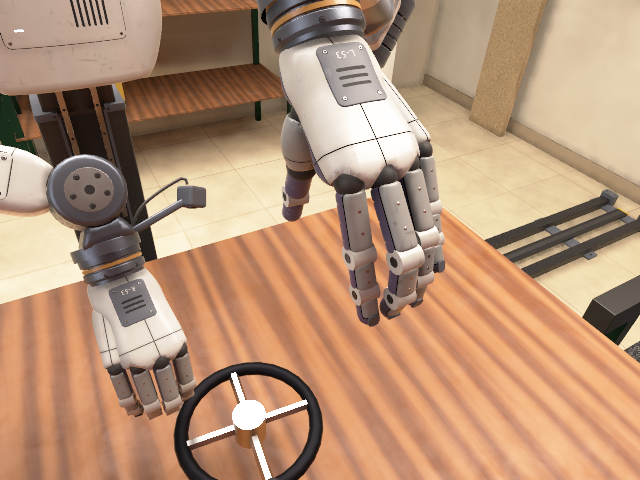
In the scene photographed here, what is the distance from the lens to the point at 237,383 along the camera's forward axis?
573 millimetres

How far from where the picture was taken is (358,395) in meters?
0.665

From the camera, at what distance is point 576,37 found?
8.273 feet

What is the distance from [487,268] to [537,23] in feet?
7.384

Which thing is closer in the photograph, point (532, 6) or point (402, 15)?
point (402, 15)

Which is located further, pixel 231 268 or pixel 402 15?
pixel 231 268

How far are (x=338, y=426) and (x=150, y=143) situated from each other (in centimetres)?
243.7

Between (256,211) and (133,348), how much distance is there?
181.8cm

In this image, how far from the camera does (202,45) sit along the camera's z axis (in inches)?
104.82

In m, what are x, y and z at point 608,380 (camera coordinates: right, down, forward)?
(0.424, 0.207, 0.705)

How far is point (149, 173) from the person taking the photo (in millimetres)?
2466

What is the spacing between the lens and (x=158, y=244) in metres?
2.033

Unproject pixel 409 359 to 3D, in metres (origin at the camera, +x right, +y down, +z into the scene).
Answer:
(0.134, 0.179, 0.717)

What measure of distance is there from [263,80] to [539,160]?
1639mm

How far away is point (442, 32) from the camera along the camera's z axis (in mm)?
3333

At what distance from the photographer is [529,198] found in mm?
2454

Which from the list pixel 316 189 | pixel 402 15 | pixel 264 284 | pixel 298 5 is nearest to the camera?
pixel 298 5

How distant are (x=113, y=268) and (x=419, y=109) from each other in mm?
3074

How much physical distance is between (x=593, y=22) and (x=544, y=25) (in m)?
0.287

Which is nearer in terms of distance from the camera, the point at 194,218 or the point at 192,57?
the point at 194,218

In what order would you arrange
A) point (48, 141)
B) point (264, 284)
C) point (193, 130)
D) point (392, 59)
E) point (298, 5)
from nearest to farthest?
point (298, 5)
point (264, 284)
point (48, 141)
point (392, 59)
point (193, 130)

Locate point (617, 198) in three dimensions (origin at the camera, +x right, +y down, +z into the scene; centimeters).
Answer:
(149.5, -20.8, 240.8)

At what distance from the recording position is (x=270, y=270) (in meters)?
0.855
